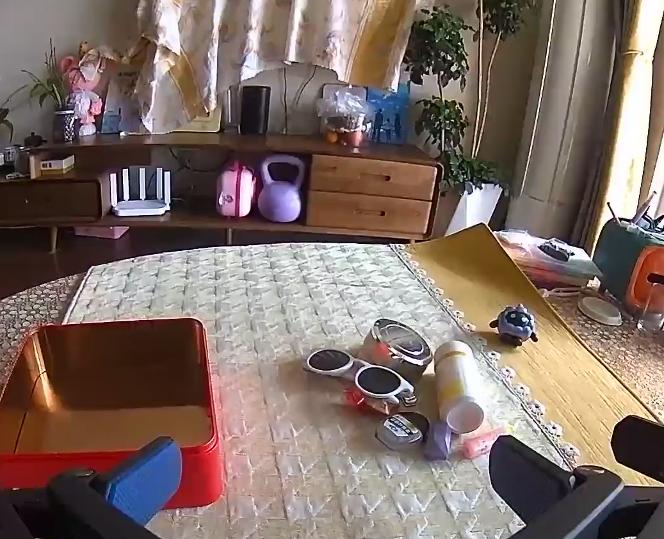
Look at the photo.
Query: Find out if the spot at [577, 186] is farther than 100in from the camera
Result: No
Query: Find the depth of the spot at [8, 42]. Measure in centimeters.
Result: About 171.1cm
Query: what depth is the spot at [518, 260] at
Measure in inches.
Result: About 31.6in
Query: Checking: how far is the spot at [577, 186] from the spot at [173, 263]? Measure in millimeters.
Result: About 1739mm
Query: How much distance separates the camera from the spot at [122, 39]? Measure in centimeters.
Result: About 178.0cm
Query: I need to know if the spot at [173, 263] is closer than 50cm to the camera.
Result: No
